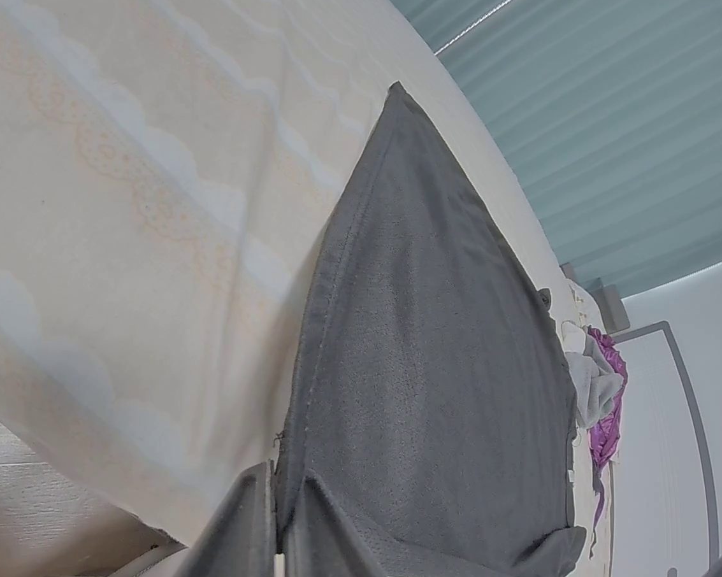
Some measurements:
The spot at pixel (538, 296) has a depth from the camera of 0.475 m.
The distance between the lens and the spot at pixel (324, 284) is 0.139 m.
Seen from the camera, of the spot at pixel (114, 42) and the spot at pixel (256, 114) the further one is the spot at pixel (256, 114).
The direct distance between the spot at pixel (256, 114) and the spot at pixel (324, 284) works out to 0.093 m.
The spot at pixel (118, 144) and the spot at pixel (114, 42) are 0.060 m apart.
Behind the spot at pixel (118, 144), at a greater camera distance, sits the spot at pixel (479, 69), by 1.299 m.
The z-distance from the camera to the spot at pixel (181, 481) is 0.085 m.
